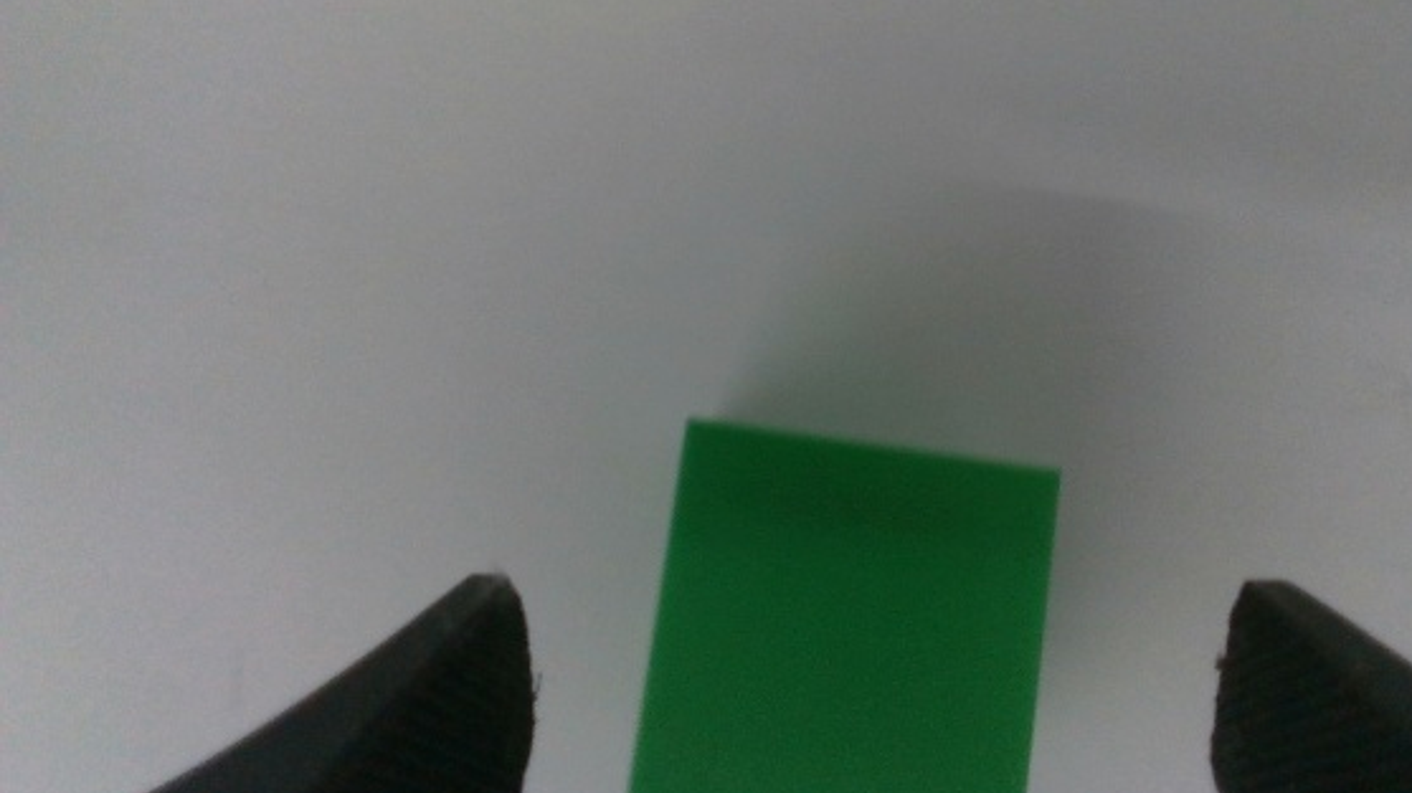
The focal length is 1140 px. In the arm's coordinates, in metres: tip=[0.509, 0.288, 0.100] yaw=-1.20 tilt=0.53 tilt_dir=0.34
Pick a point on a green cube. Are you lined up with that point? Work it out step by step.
Green cube: pixel (842, 695)
Where the gripper would land: (862, 640)
Gap right in the image ≈ -0.003 m
Gap up in the image ≈ -0.007 m
Image right, in the arm's axes = (cos(yaw), sin(yaw)) = (cos(-1.20), sin(-1.20)) = (0.362, -0.932)
Image up, in the arm's axes = (-sin(yaw), cos(yaw)) = (0.932, 0.362)
Move = gap right × image right + gap up × image up = -0.003 × (0.362, -0.932) + (-0.007) × (0.932, 0.362) = (-0.008, 0.000) m
Target = tip + move = (0.509, 0.288) + (-0.008, 0.000) = (0.501, 0.288) m
Length of the move = √((-0.008)² + 0.000²) = 0.008 m
Lined up (within 0.02 m)? 0.008 < 0.02, so yes
